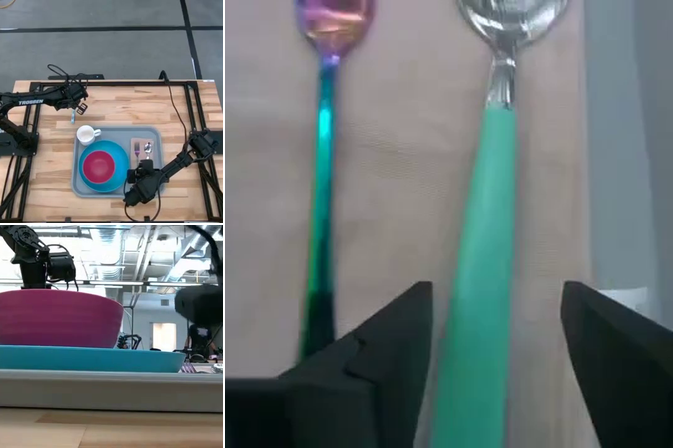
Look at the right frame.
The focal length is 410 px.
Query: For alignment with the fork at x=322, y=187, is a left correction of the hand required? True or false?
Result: true
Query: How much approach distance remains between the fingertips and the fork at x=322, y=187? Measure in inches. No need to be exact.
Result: The fork at x=322, y=187 is 1 in ahead.
